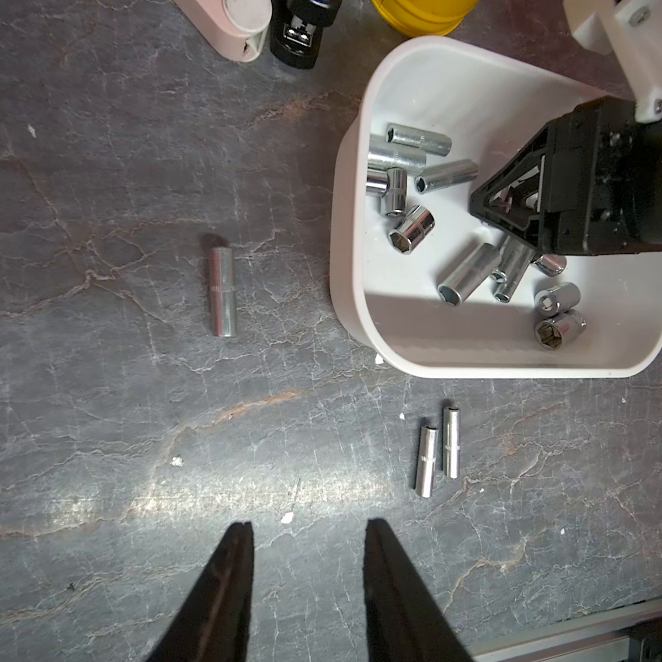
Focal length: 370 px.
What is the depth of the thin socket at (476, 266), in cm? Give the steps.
Physical size: about 5.2 cm
Edges: (443, 300), (495, 248)
Size in the image = sqrt((495 - 443)^2 + (300 - 248)^2) = 74 px
Distance = focal length * physical size / size in the image = 370 * 5.2 / 74 = 26.0 cm
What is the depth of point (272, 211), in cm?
23.2
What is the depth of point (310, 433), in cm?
24.6
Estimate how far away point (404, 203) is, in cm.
24.6
